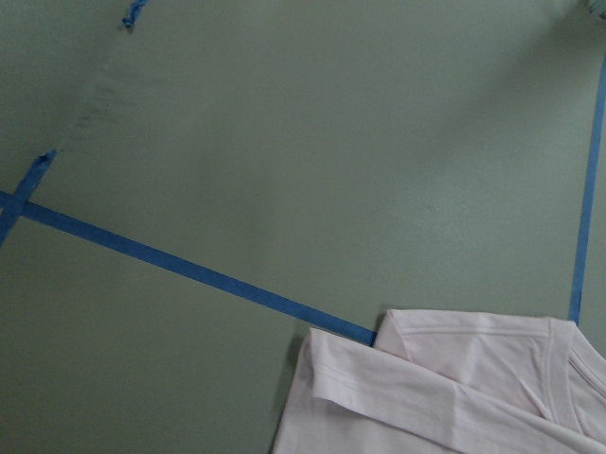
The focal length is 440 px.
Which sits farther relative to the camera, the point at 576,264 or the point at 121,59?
the point at 576,264

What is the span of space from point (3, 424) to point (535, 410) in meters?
0.34

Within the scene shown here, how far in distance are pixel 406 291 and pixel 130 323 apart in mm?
186

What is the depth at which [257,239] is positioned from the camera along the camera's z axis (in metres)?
0.30

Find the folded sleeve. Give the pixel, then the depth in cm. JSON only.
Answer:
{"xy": [454, 388], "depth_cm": 30.4}

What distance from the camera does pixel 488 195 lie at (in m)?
0.35

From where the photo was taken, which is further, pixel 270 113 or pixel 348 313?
pixel 270 113

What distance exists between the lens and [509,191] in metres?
0.36

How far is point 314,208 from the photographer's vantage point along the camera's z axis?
1.038ft

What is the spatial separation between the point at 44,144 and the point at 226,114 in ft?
0.40

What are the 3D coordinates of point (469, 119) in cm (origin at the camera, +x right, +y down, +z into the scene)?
(13.9, -9.2, 36.9)

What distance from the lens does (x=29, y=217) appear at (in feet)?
0.89

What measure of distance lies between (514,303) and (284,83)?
24.2 centimetres

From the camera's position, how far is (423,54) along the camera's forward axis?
14.75 inches

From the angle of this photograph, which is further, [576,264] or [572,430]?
[576,264]

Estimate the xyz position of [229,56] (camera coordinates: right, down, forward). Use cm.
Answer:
(-5.6, -13.1, 33.2)

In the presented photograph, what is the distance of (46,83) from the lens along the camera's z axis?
0.29m

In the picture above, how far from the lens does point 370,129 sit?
0.34 m
